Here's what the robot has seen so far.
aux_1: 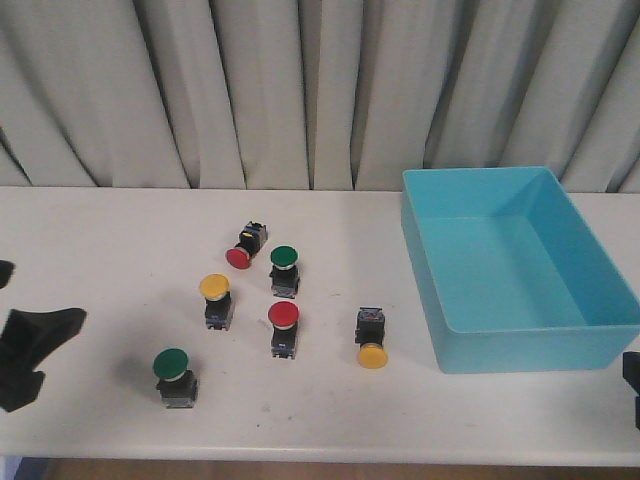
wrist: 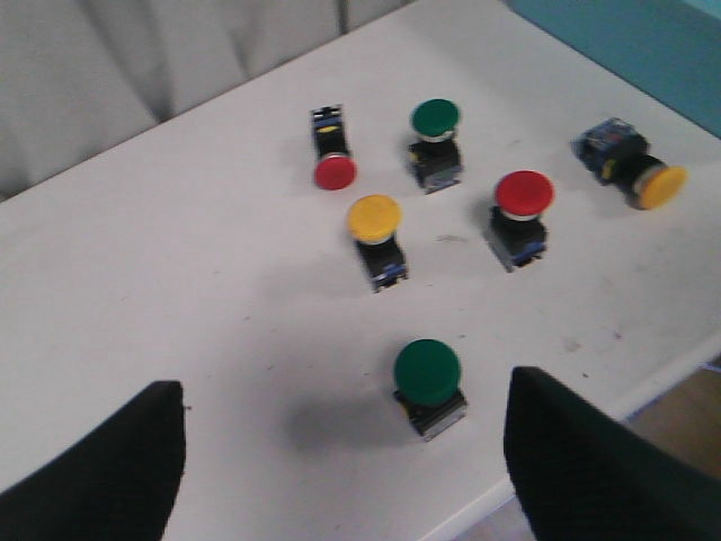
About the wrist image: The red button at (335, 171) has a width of 36mm.
